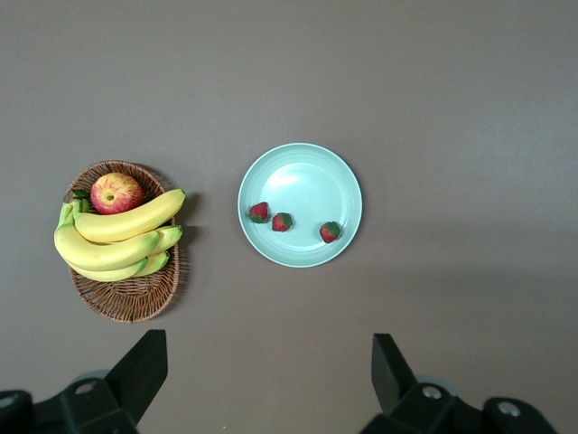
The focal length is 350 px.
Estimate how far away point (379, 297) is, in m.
0.587
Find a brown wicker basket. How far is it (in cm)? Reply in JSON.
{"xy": [135, 298], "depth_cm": 63.2}
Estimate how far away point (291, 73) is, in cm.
56.6
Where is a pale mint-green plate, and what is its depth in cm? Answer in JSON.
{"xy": [303, 181], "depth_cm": 57.8}
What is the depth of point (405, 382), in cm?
11.4
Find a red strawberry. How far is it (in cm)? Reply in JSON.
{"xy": [330, 231], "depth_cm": 55.4}
